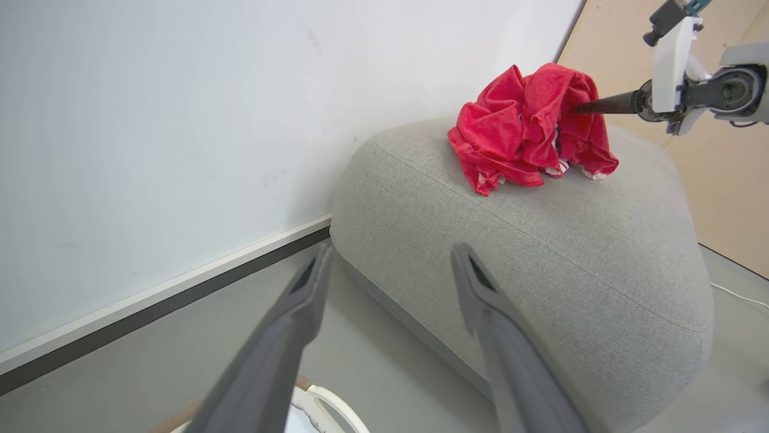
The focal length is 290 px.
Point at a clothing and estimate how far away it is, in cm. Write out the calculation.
Position in the image: (511, 125)
Edges: (522, 76), (538, 185)
Span in the image = √((538 − 522)² + (185 − 76)²) = 110 px
Real span ≈ 15.1 cm
Depth = focal length × real span / span in the image = 290 × 15.1 / 110 = 39.8 cm
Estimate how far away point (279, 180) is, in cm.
54.2
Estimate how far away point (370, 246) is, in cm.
49.8
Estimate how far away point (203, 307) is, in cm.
53.2
